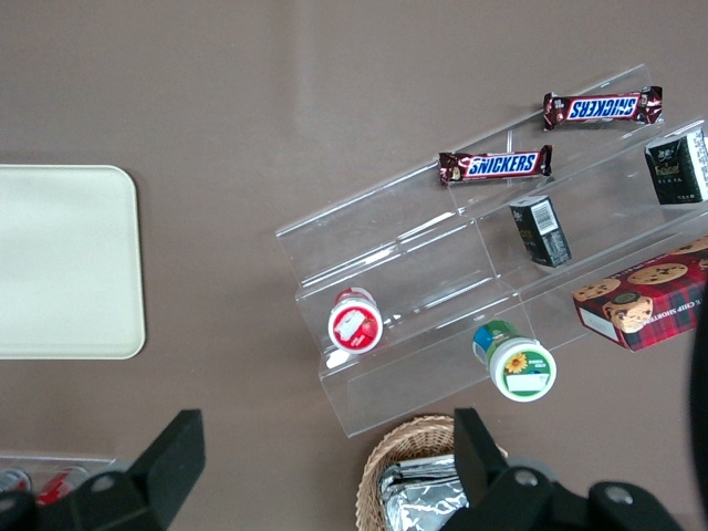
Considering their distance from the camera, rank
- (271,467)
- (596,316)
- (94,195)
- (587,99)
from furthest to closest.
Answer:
(271,467)
(94,195)
(587,99)
(596,316)

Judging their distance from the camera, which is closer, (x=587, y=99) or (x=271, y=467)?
(x=587, y=99)

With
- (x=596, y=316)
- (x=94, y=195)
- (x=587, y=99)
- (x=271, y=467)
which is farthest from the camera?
(x=271, y=467)

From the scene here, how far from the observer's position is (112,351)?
602 mm

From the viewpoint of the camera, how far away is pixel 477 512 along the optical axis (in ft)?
0.300

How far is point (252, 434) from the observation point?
62.1cm

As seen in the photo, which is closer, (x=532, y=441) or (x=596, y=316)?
(x=596, y=316)

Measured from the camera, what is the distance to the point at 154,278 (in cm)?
59.0

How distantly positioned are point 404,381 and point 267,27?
0.467 metres

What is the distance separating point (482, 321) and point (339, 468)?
0.305 m

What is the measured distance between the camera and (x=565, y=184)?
1.884ft

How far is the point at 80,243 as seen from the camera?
588 mm

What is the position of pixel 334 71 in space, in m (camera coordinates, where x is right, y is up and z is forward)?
(-0.033, 0.242, 0.556)

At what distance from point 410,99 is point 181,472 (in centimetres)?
52.5

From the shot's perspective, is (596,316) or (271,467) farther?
(271,467)

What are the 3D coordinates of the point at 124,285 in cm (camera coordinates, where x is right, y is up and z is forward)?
(-31.6, -3.2, 59.1)

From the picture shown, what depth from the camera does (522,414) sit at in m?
0.620

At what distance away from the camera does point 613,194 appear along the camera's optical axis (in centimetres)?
57.8

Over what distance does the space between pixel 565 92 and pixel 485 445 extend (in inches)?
22.44

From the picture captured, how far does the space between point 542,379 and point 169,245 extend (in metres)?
0.477

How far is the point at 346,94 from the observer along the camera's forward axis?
0.561 meters

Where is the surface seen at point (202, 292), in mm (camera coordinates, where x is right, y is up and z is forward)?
(-213, -41, 594)

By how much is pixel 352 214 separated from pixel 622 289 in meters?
0.317
